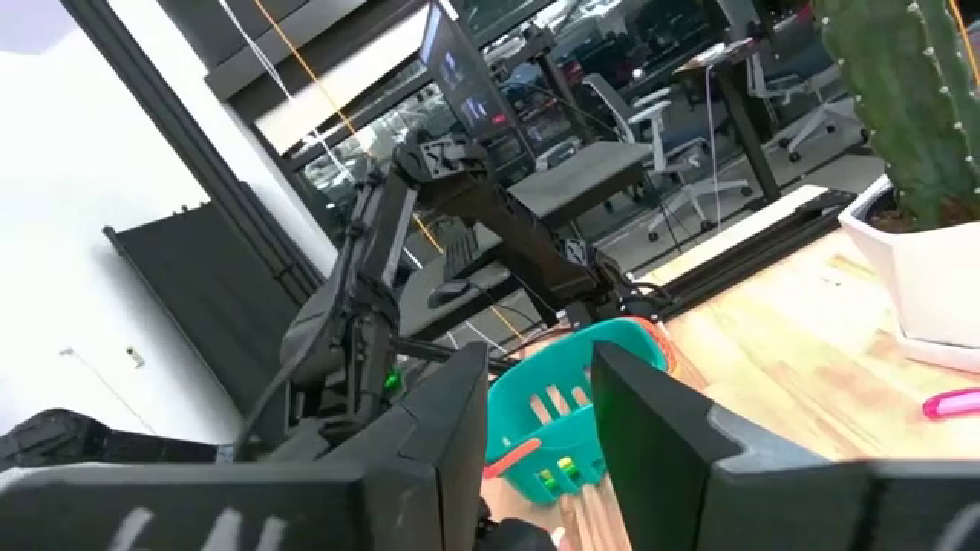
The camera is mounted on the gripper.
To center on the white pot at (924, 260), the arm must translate right.
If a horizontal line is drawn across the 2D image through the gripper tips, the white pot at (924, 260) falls above it.
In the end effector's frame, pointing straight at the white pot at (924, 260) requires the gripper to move down.
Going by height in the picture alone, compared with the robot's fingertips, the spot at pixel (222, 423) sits lower.
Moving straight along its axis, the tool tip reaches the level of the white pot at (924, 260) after 0.26 m.
